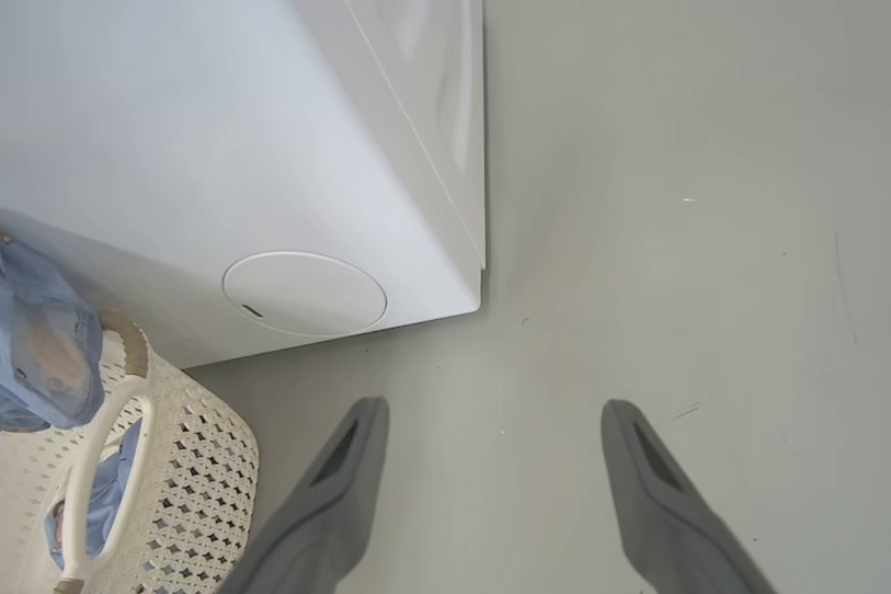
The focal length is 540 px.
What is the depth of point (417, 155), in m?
0.300
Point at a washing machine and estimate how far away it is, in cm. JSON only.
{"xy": [214, 129], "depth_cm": 24.0}
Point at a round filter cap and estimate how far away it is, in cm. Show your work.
Position in the image: (305, 294)
Edges: (223, 274), (387, 315)
Span in the image = sqrt((387 - 223)^2 + (315 - 274)^2) = 169 px
Real span ≈ 10.9 cm
Distance = focal length * real span / span in the image = 540 * 10.9 / 169 = 34.8 cm
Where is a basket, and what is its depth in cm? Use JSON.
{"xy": [203, 502], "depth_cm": 33.4}
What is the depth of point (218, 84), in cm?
22.0
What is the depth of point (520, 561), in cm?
31.7
